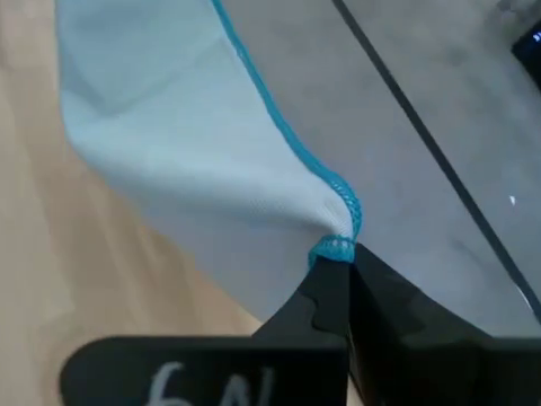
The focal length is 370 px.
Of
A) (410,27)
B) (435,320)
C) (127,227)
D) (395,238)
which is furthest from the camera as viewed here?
(410,27)

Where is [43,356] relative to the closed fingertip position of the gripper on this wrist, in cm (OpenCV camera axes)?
(-24.2, 13.2, 26.8)

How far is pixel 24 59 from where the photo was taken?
19.60 inches

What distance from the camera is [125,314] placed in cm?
40.7

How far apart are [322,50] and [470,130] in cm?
92.0

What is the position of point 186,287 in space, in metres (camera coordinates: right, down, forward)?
(-0.096, 0.098, 0.434)

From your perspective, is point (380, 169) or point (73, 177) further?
point (380, 169)

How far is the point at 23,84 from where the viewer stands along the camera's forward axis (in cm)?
48.4

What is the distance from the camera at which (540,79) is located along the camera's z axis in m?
2.268

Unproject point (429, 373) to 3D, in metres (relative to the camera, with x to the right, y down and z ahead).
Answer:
(0.020, 0.022, 0.045)

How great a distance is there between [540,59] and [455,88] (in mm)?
788

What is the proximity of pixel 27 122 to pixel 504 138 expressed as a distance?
2239 mm

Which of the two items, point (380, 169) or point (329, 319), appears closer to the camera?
point (329, 319)

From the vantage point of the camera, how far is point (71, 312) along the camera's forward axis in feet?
1.300

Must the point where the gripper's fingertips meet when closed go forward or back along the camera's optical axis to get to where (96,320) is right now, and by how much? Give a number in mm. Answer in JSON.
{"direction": "forward", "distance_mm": 291}

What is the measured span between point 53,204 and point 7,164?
71 mm

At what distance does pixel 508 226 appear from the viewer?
5.661 feet

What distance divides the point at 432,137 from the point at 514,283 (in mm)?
810

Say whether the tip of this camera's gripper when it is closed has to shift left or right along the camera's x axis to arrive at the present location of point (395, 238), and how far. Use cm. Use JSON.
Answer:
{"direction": "right", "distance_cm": 51.3}

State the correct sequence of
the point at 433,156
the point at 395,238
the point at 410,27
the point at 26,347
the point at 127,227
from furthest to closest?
the point at 410,27
the point at 433,156
the point at 395,238
the point at 127,227
the point at 26,347

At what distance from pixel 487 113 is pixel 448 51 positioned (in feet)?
1.527

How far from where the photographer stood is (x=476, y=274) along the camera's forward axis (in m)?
1.557

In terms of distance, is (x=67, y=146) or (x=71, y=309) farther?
(x=67, y=146)

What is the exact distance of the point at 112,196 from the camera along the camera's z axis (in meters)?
0.455

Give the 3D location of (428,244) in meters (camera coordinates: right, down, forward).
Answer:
(0.701, 0.182, 1.557)

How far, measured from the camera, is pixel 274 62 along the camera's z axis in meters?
1.734

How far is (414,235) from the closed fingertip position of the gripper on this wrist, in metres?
1.575
